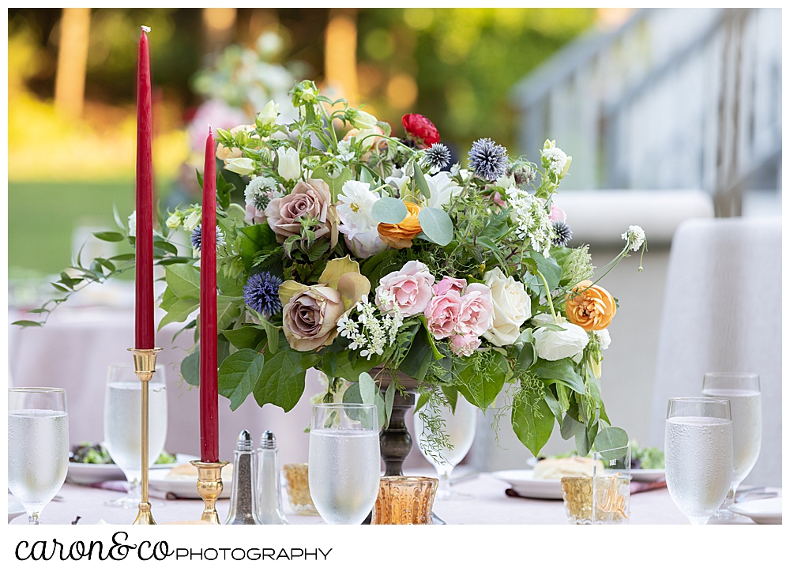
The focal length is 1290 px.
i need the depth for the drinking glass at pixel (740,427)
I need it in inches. 53.9 inches
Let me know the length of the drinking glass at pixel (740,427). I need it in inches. 6.3 inches
